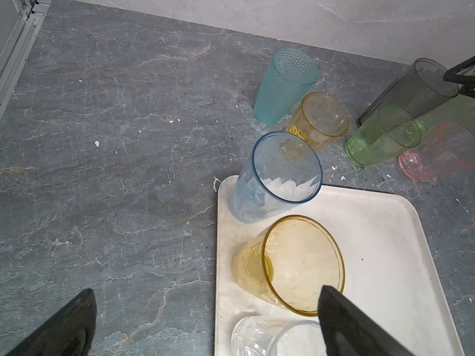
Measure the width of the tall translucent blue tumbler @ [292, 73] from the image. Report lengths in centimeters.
7.2 centimeters
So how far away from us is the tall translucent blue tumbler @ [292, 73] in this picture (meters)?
0.376 meters
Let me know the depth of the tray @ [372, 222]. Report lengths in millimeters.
405 millimeters
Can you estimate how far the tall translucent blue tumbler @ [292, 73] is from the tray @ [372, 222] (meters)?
0.288 meters
